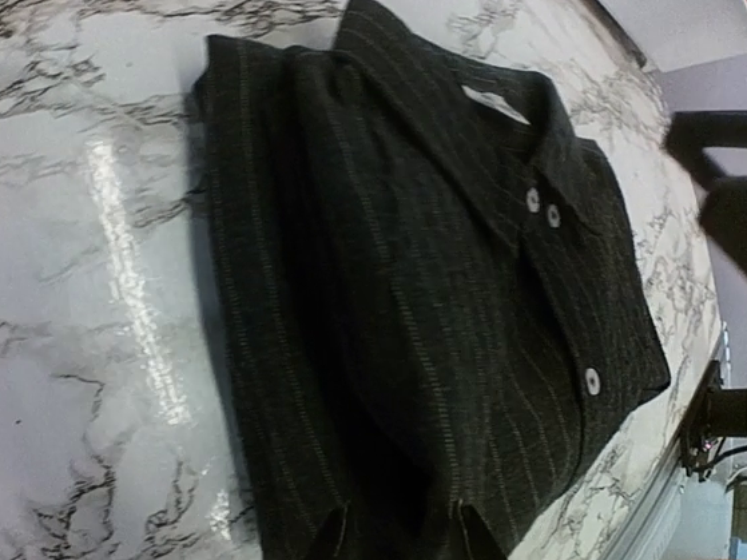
offset from gripper axis to the cloth at (418, 298): 4 millimeters right / 34 millimeters up
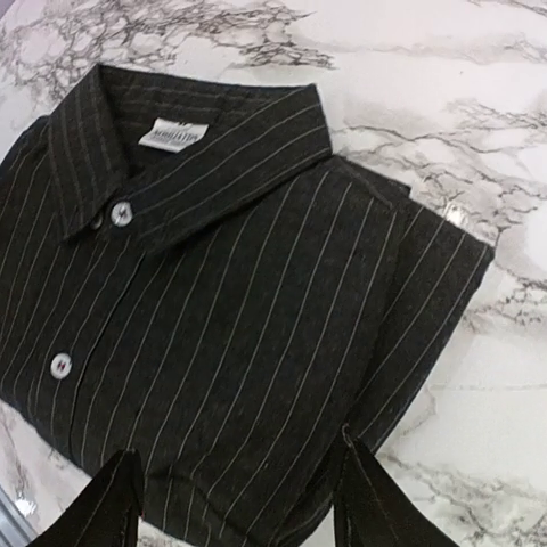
offset from gripper axis to the shirt at (211, 296): 6 millimeters left / 5 millimeters up
